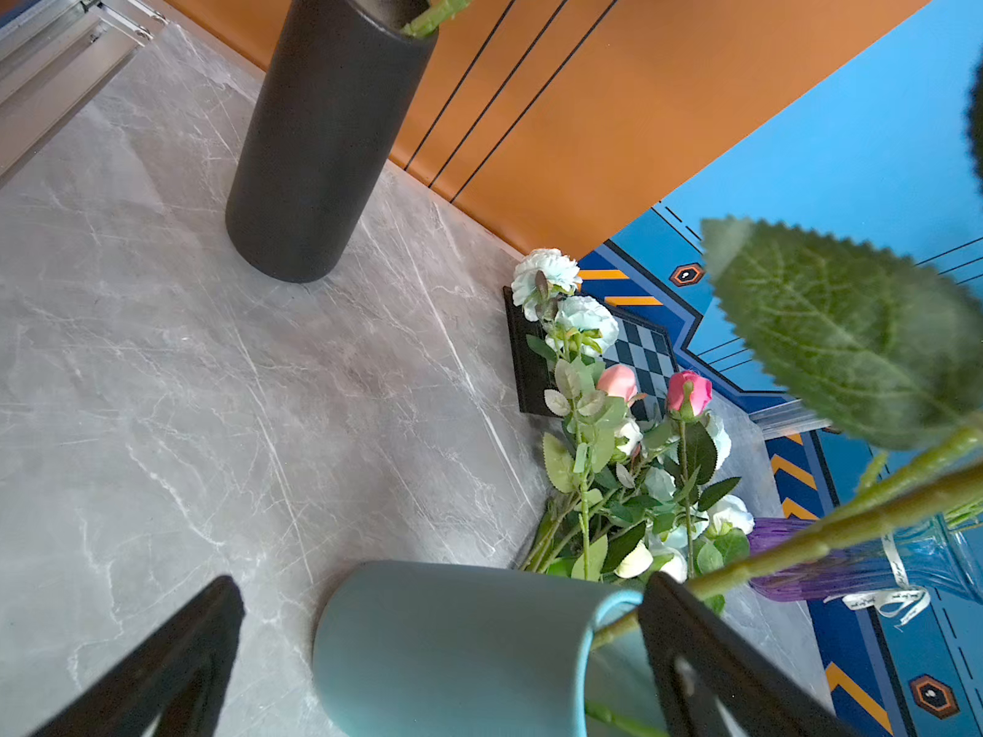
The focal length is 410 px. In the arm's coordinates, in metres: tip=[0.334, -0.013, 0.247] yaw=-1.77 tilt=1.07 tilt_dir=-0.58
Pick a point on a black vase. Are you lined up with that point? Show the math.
Black vase: pixel (344, 72)
Spot straight below the gripper: (243, 595)
Offset right in the image ≈ -0.033 m (as if seen from straight overhead; perspective puts the point's pixel right of the landing spot)
Offset up in the image ≈ 0.233 m
Image right, in the arm's axes = (cos(yaw), sin(yaw)) = (cos(-1.77), sin(-1.77)) = (-0.198, -0.980)
Image up, in the arm's axes = (-sin(yaw), cos(yaw)) = (0.980, -0.198)
Move = offset right × image right + offset up × image up = -0.033 × (-0.198, -0.980) + 0.233 × (0.980, -0.198) = (0.235, -0.014) m
Target = tip + move = (0.334, -0.013) + (0.235, -0.014) = (0.569, -0.027) m
Length of the move = √(0.235² + (-0.014)²) = 0.235 m
Lined up (within 0.02 m)? 0.235 ≥ 0.02, so no
